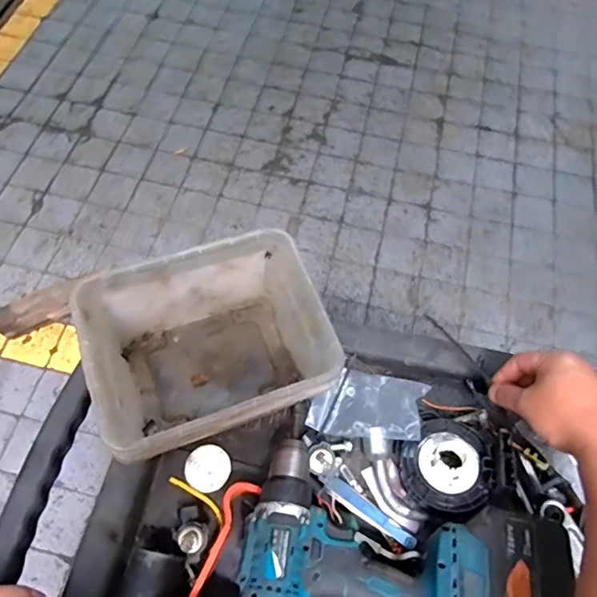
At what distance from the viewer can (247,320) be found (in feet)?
1.832

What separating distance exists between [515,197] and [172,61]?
162.3 centimetres

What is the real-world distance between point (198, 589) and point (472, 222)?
68.05 inches

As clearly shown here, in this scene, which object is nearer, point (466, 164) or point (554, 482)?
point (554, 482)

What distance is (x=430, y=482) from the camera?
0.480 meters

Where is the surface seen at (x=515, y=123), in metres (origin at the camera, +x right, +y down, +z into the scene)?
(0.928, -0.747, 2.153)

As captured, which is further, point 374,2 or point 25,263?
point 374,2

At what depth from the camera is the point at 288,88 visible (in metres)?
2.197

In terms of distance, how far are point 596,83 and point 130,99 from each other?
83.71 inches

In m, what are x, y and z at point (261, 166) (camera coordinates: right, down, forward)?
(-0.146, -0.517, 1.977)

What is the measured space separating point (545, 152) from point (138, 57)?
6.069ft

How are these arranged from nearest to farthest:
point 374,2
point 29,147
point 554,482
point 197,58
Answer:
point 554,482 → point 29,147 → point 197,58 → point 374,2

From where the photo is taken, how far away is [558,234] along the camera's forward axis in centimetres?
187.7

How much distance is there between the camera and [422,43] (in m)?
2.384

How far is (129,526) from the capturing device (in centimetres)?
48.1

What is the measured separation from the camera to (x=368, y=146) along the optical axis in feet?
6.729

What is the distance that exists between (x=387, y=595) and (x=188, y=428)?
213mm

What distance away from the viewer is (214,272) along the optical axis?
0.493m

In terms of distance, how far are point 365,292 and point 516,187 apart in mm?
806

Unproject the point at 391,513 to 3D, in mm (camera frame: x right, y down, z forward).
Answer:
(93, 213, 500)

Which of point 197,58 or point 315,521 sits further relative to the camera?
point 197,58

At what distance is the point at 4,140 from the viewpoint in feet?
6.645

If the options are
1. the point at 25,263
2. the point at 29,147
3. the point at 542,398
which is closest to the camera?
the point at 542,398
